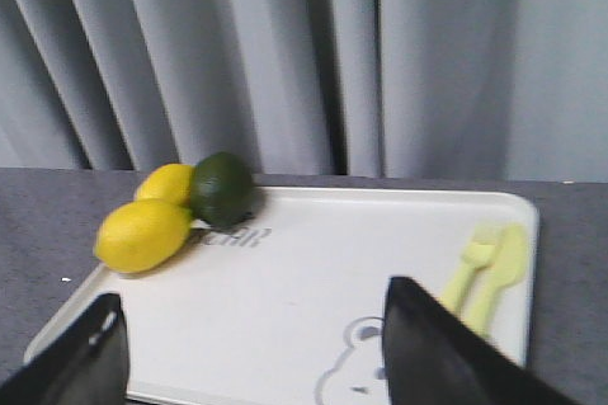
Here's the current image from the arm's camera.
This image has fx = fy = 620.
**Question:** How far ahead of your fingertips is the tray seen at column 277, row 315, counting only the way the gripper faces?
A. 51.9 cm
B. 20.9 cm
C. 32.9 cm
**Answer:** C.

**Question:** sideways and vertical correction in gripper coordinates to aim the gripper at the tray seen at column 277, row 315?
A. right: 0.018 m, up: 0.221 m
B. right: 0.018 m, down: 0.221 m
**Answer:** B.

